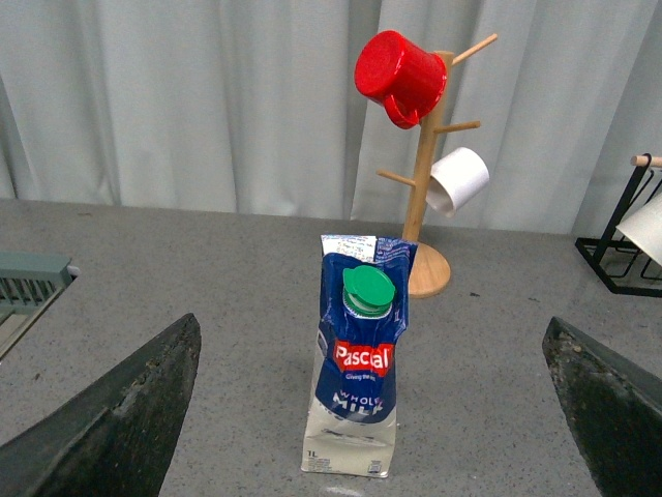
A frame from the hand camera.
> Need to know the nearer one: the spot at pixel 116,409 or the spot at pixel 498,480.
The spot at pixel 116,409
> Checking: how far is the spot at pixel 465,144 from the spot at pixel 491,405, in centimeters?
Approximately 38.5 cm
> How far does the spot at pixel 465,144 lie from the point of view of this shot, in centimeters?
Approximately 62.6 cm
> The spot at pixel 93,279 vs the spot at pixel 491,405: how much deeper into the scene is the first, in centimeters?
Approximately 13.2 cm
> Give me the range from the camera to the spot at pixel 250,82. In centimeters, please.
Approximately 60.8 cm
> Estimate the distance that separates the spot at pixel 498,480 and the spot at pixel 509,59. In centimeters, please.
Approximately 51.7 cm
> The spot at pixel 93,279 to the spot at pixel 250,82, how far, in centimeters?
Approximately 35.4 cm
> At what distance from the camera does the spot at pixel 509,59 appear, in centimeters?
Approximately 56.1 cm
